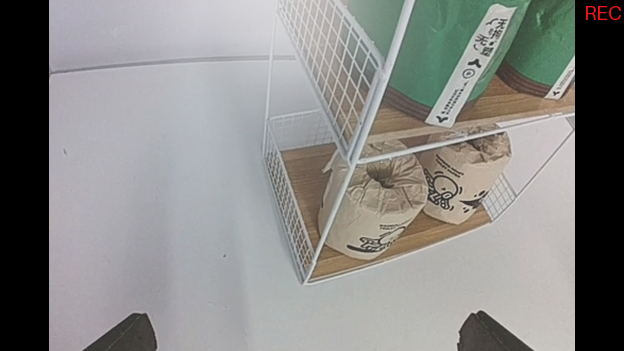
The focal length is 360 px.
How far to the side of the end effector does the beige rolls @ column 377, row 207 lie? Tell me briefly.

It's 66 millimetres to the right.

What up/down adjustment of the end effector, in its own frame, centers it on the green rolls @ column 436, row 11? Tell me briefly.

A correction of 81 millimetres up.

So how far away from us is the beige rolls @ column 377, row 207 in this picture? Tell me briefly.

Approximately 340 millimetres.

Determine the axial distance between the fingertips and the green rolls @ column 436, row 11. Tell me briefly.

Approximately 133 millimetres.

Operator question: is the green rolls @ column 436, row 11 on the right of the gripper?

yes

